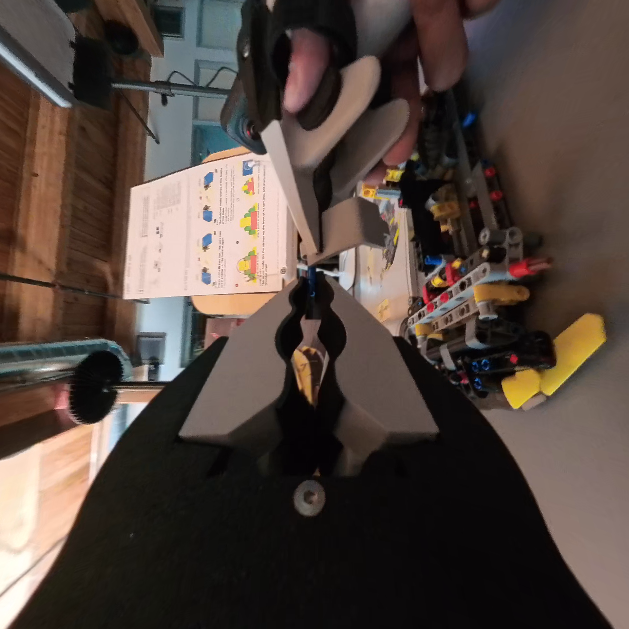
The distance from the camera to the printed sheet @ (204, 235) is 56 centimeters.
The distance from the camera to point (267, 438) is 7 centimeters.
The distance from the camera to the grey table @ (561, 170) is 11 centimeters.
The distance from the camera to the small blue pin @ (311, 289) is 13 centimeters.
The distance from the camera to point (442, 211) is 17 centimeters.
